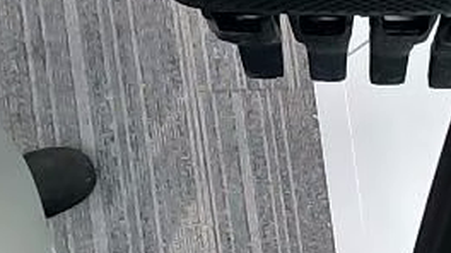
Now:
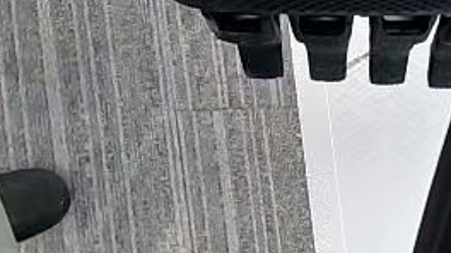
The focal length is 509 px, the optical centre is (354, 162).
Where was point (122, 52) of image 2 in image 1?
[143, 35]
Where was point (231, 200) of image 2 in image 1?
[250, 179]
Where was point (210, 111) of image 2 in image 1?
[229, 93]
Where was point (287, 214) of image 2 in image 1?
[305, 193]
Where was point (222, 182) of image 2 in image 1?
[242, 161]
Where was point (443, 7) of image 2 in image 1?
on the gripper
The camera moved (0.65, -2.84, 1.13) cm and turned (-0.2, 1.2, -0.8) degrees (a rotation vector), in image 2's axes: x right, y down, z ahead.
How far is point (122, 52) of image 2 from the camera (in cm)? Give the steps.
In image 1: (143, 35)
Lens distortion: small
Corrected for the turn = (143, 35) rotated by (0.2, -1.2, 0.8) degrees = (132, 29)
Shift in y = 29 - 52 = -23 px
Pixels from centre = 29 - 162 = -133 px
Depth = (focal length · move down - pixels from centre · move ahead) / shift = (509 · (-2.84) - (-133) · 1.13) / (-23) = (-1445.56 - (-150.29)) / (-23) = -1295.27 / (-23) = 56.3 cm
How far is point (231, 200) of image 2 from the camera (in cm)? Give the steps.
In image 1: (250, 179)
Lens distortion: small
Corrected for the turn = (250, 179) rotated by (0.2, -1.2, 0.8) degrees = (239, 176)
Shift in y = 176 - 200 = -24 px
Pixels from centre = 176 - 162 = 14 px
Depth = (focal length · move down - pixels from centre · move ahead) / shift = (509 · (-2.84) - 14 · 1.13) / (-24) = (-1445.56 - 15.82) / (-24) = -1461.38 / (-24) = 60.9 cm
